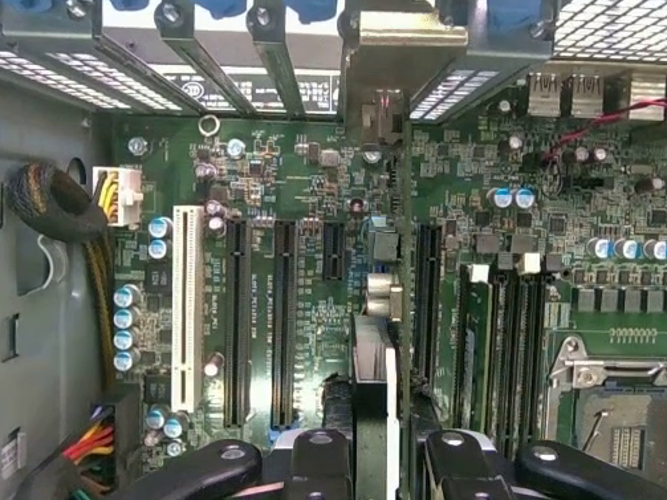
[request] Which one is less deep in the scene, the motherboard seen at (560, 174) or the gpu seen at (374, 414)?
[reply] The gpu
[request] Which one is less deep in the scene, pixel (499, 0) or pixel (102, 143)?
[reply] Pixel (499, 0)
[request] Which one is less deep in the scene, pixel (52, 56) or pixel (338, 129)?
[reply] Pixel (52, 56)
